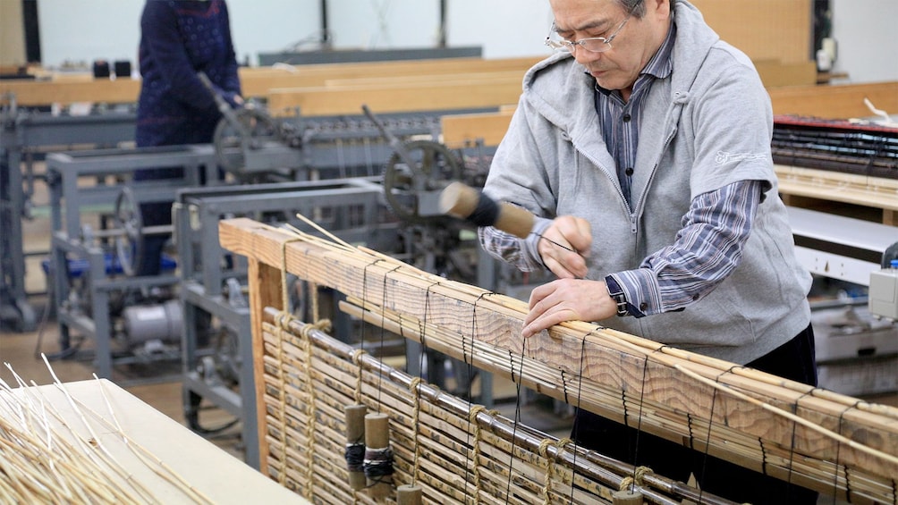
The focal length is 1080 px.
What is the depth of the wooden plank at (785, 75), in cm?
497.7
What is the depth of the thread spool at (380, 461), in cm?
193.4
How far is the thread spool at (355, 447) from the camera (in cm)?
198.3
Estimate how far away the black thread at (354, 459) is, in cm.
198.2
